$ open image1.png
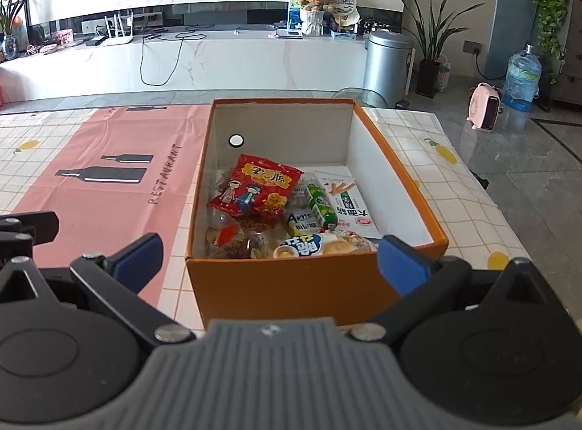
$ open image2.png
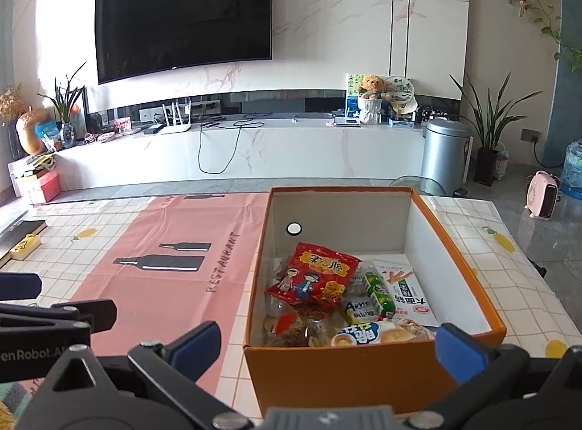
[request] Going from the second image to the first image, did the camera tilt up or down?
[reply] down
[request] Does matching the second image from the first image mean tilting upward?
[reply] yes
